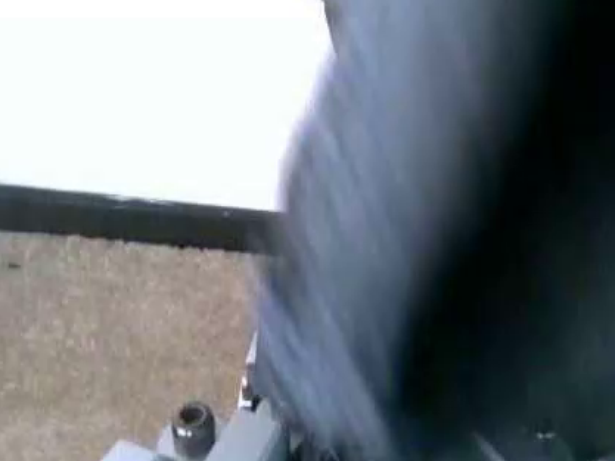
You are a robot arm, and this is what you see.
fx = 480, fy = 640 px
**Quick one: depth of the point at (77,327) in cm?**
I'd estimate 46 cm.

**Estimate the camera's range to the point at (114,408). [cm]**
That's 44 cm.

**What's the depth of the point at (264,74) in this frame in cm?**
41 cm or so.

